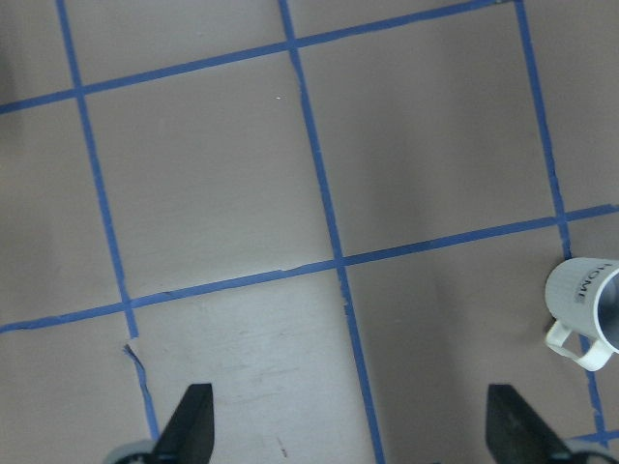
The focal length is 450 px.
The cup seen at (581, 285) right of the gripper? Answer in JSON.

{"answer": true}

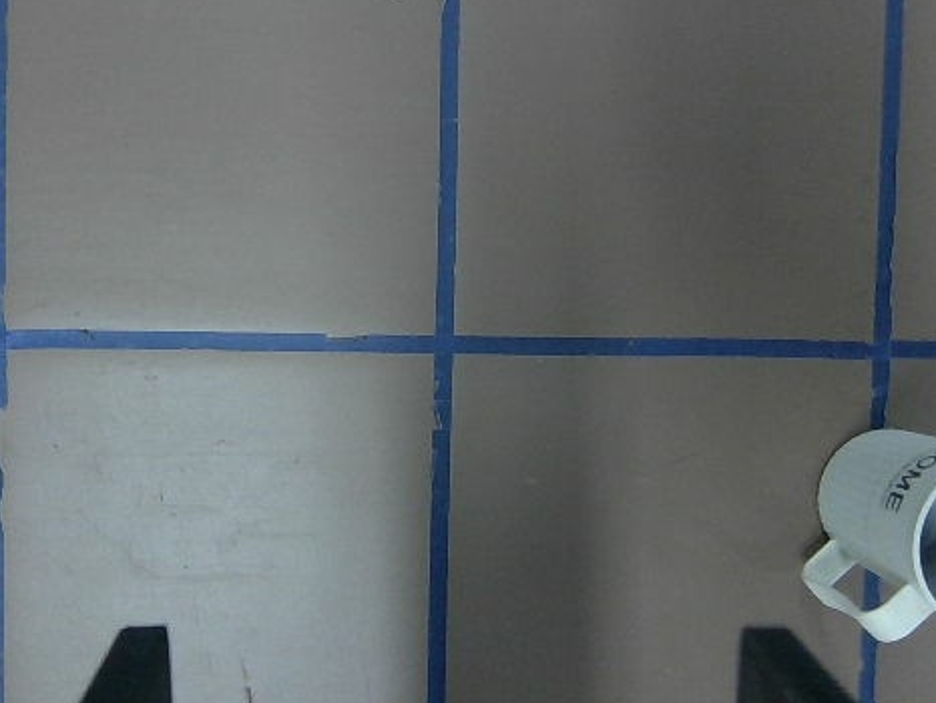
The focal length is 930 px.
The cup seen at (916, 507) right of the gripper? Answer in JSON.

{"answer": true}

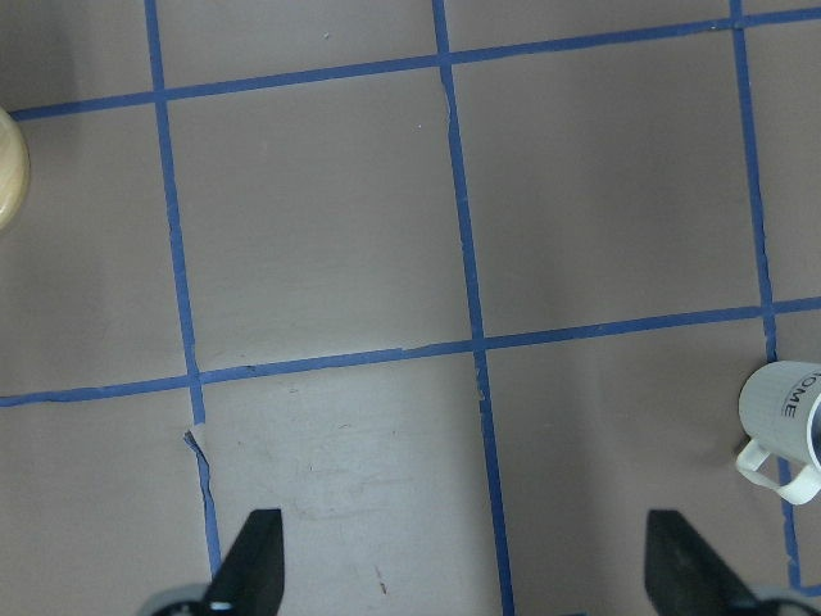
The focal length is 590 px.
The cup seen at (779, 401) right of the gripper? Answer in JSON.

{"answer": true}

